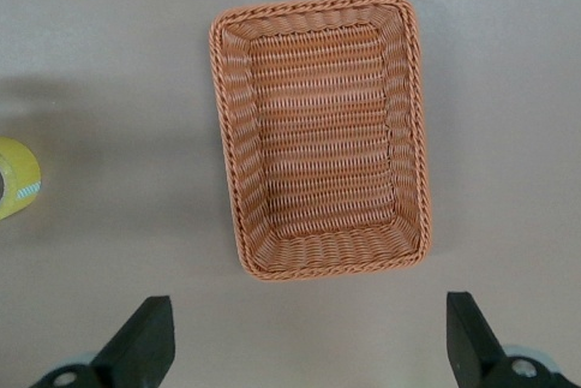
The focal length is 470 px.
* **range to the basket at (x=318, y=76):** 60.5 centimetres
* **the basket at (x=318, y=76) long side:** 33.8 centimetres
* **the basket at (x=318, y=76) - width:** 24.0 centimetres
